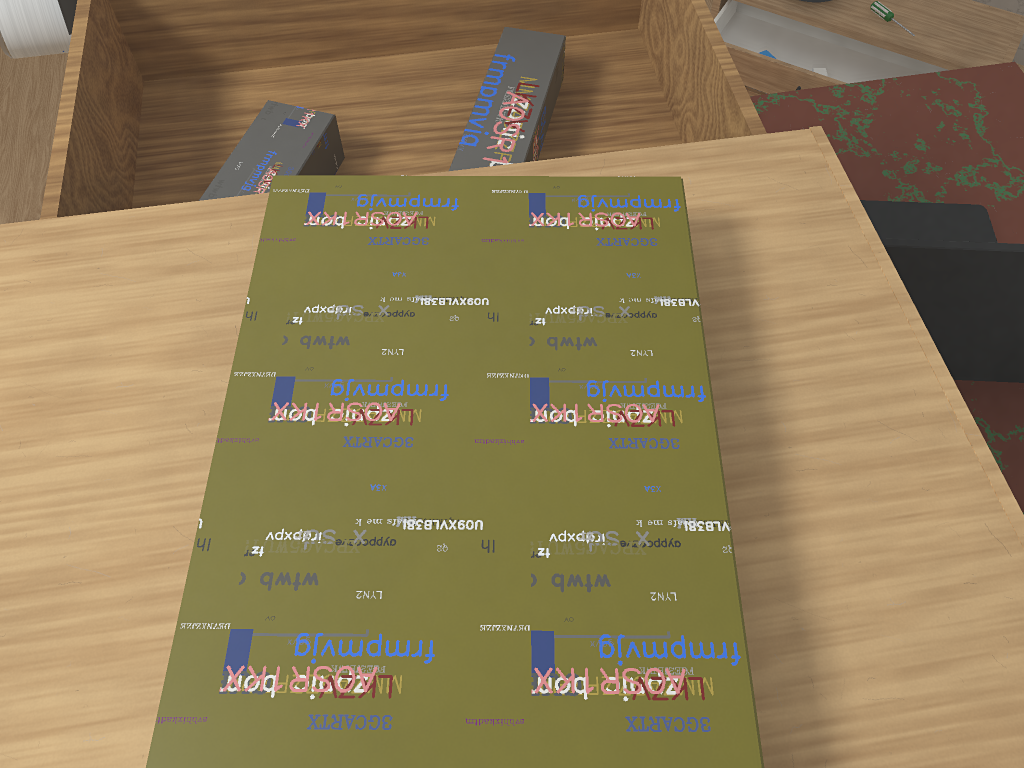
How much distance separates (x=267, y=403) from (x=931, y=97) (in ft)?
3.621

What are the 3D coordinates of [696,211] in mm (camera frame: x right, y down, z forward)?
(83, -78, 391)

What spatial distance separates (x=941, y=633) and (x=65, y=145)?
462mm

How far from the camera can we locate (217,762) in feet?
0.777

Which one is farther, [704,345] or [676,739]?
[704,345]

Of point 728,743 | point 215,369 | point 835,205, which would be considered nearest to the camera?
point 728,743

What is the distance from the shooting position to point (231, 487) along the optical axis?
0.923 feet

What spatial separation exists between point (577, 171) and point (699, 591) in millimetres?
217

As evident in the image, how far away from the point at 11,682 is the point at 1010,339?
2.734 ft

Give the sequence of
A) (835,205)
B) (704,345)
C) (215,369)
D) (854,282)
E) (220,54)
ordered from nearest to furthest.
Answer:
(704,345)
(215,369)
(854,282)
(835,205)
(220,54)

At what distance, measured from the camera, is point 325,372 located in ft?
1.001

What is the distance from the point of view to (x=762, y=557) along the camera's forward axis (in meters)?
0.303

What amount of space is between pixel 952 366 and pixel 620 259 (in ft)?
2.174

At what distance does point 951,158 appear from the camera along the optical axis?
1.062 meters

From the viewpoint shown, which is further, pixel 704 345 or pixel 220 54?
pixel 220 54

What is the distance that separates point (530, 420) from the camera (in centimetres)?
29.5

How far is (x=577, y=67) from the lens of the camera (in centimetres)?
61.5

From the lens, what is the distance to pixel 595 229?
13.42 inches

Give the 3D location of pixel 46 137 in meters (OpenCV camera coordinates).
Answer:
(-1.273, -0.674, 2.362)

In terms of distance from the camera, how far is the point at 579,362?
0.307m

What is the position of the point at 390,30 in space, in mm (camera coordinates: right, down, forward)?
(-85, -248, 606)

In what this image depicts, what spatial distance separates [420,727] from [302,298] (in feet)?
0.526

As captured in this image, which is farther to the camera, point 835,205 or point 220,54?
point 220,54
